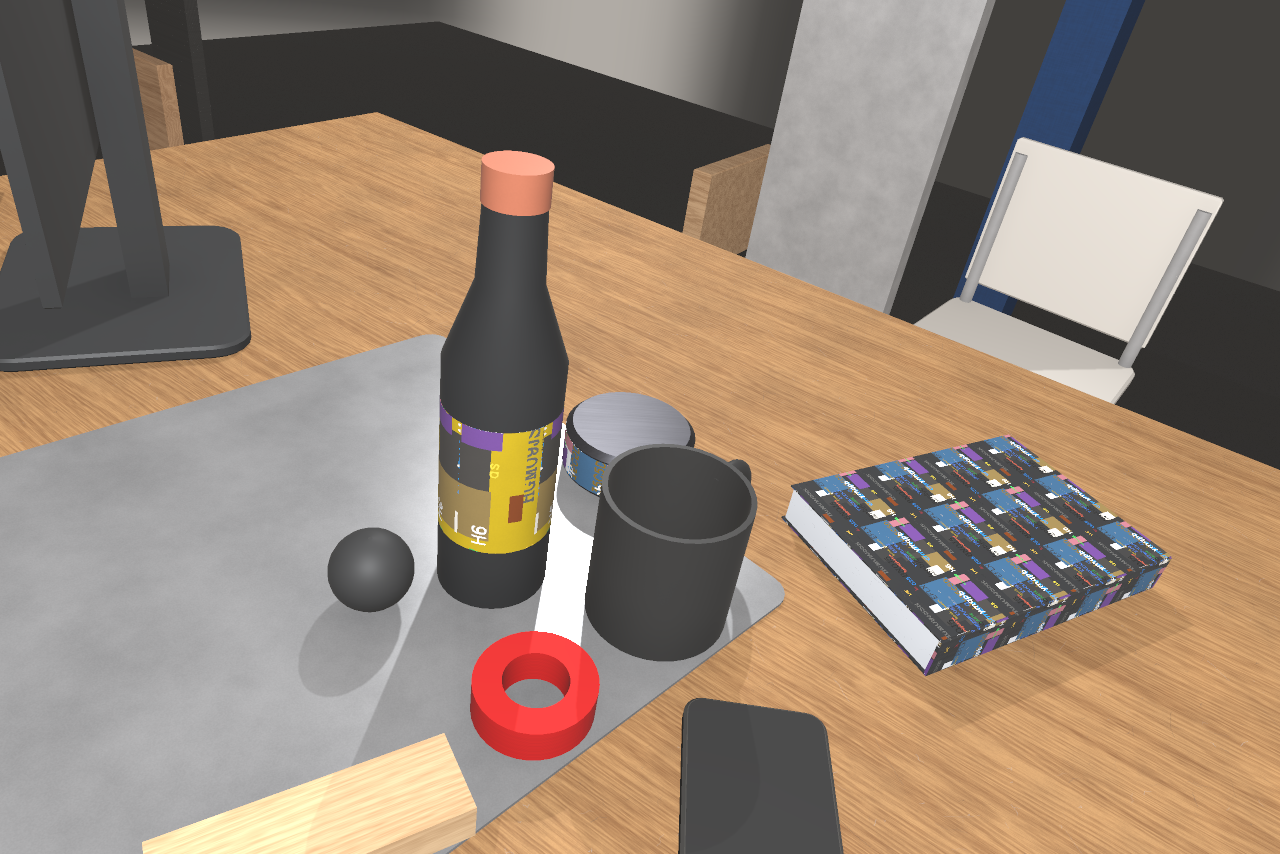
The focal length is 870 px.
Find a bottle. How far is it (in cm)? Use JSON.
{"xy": [502, 397], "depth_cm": 39.0}
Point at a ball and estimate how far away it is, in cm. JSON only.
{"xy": [370, 569], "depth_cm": 42.7}
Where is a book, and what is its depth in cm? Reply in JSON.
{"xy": [970, 548], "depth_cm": 52.6}
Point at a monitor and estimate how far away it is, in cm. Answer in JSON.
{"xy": [49, 174], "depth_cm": 42.9}
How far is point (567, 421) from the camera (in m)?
0.564
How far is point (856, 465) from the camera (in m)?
0.630
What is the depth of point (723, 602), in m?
0.447
